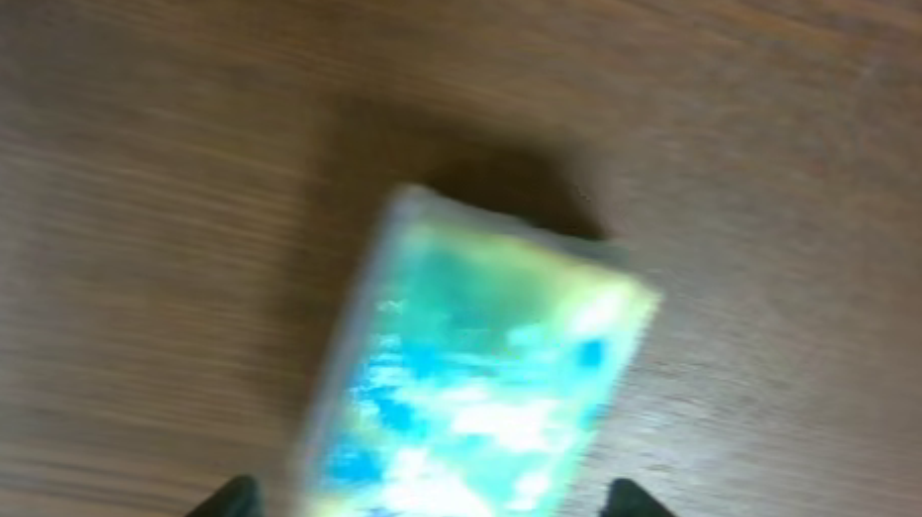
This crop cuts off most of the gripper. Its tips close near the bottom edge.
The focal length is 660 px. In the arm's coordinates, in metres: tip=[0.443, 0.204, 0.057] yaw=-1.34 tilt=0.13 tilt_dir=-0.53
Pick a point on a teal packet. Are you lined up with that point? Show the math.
Teal packet: pixel (500, 314)
Spot straight below the gripper: (416, 416)
Error right in the picture ~ 0.015 m
Error up in the picture ~ 0.020 m
Picture right, in the arm's axes = (cos(yaw), sin(yaw)) = (cos(-1.34), sin(-1.34)) = (0.229, -0.973)
Picture up, in the arm's axes = (-sin(yaw), cos(yaw)) = (0.973, 0.229)
Move = error right * picture right + error up * picture up = 0.015 * (0.229, -0.973) + 0.020 * (0.973, 0.229) = (0.023, -0.010) m
Target = tip + move = (0.443, 0.204) + (0.023, -0.010) = (0.466, 0.194) m
Length of the move = sqrt(0.023**2 + (-0.010)**2) = 0.025 m
Lined up (within 0.02 m)? 0.025 >= 0.02, so no
